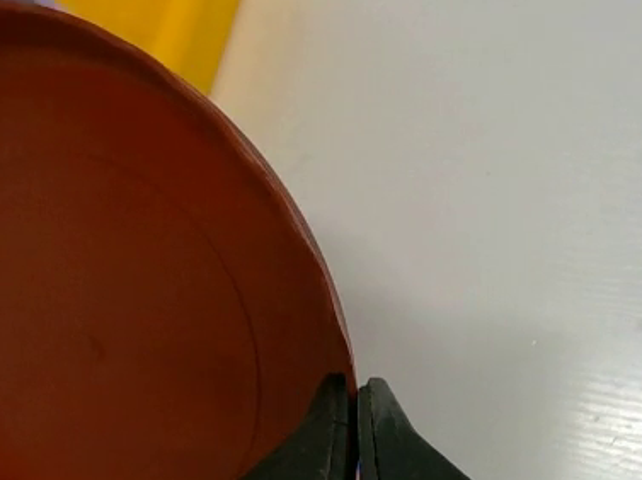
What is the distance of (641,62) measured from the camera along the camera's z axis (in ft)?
1.06

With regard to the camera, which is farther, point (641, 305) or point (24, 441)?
point (641, 305)

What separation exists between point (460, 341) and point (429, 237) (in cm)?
5.4

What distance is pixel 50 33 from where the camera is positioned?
154 mm

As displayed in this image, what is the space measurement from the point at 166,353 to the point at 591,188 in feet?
0.75

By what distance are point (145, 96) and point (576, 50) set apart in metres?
0.26

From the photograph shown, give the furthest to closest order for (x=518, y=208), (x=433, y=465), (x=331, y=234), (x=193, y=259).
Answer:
(x=331, y=234) > (x=518, y=208) > (x=193, y=259) > (x=433, y=465)

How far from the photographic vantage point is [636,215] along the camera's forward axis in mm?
307

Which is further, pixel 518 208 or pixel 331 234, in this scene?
pixel 331 234

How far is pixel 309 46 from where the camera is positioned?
382 mm

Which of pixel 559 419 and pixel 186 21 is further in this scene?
pixel 186 21

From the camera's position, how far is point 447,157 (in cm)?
34.2

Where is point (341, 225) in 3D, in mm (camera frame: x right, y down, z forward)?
(11, -7, 350)

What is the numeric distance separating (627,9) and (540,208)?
11.1cm

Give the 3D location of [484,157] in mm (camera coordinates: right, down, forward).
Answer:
(82, -41, 336)

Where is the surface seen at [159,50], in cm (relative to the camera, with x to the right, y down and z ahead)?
(-7.7, -9.0, 33.4)

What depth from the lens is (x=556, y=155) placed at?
0.33 metres

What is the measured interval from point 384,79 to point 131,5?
0.17m

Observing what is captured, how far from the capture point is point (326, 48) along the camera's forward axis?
378 millimetres

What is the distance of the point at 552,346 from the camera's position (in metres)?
0.30

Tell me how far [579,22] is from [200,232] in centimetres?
26.2

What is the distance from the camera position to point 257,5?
0.40m

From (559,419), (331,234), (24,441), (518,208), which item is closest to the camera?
(24,441)
